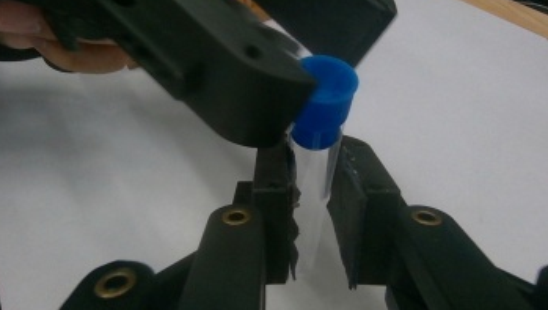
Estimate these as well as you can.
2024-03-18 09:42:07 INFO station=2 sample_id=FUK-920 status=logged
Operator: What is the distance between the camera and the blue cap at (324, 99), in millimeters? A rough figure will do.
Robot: 64
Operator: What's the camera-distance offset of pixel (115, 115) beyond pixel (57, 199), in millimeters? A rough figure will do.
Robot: 48
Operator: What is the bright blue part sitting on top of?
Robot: A clear tube
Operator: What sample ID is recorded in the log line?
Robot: The sample ID is FUK-920.
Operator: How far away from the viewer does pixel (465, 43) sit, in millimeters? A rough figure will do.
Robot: 341
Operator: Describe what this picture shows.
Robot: Black gripper jaws are around a clear tube with a blue cap above a pale surface, with another black gripper reaching in at the cap and part of a hand at the upper left.
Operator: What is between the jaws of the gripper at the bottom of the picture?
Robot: A clear tube with a blue cap
